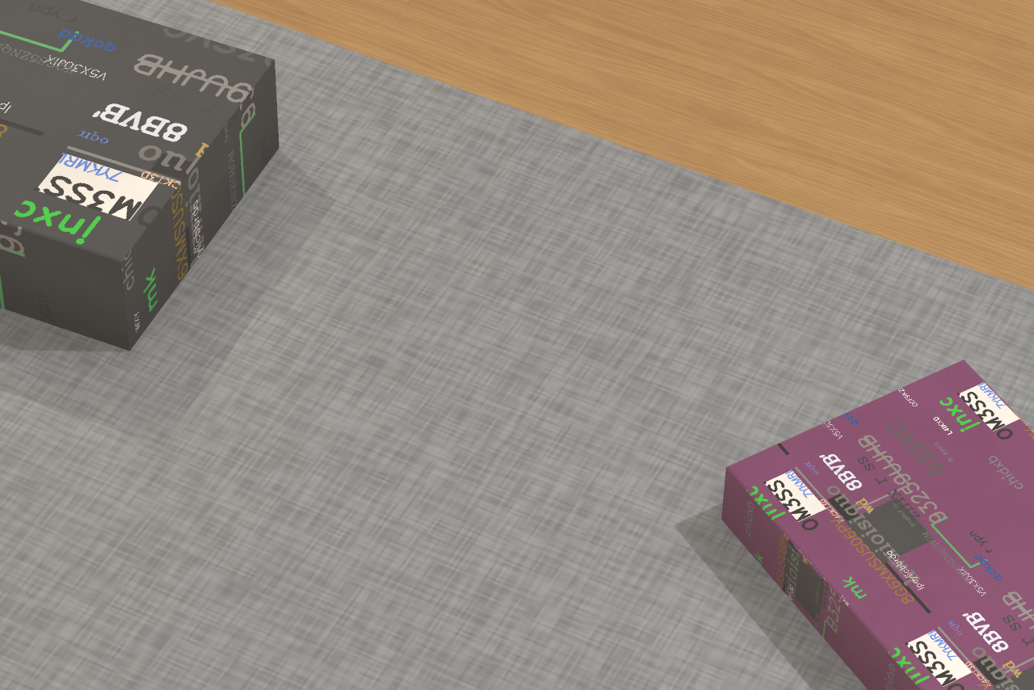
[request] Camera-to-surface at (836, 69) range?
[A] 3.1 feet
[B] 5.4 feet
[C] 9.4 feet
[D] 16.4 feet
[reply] C
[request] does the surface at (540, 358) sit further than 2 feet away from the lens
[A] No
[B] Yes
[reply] B
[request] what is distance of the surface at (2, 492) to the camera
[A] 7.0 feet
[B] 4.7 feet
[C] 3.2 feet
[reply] B
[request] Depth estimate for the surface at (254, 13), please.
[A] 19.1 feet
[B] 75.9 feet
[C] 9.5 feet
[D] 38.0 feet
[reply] C
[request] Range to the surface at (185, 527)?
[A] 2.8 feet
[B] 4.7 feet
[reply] B
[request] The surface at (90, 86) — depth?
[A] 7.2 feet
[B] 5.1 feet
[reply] B
